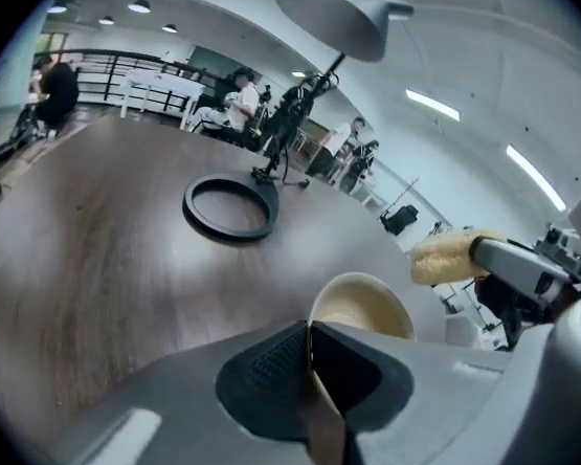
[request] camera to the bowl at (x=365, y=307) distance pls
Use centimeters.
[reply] 13.3 centimeters.
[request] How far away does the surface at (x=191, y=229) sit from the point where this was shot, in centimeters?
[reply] 16.8 centimeters.
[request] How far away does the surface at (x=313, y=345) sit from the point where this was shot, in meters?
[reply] 0.093 meters.
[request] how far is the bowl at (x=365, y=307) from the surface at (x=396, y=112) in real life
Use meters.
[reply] 5.097 meters.
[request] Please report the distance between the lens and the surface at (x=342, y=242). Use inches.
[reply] 14.0 inches.
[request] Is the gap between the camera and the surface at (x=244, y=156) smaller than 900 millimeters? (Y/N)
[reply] Y.
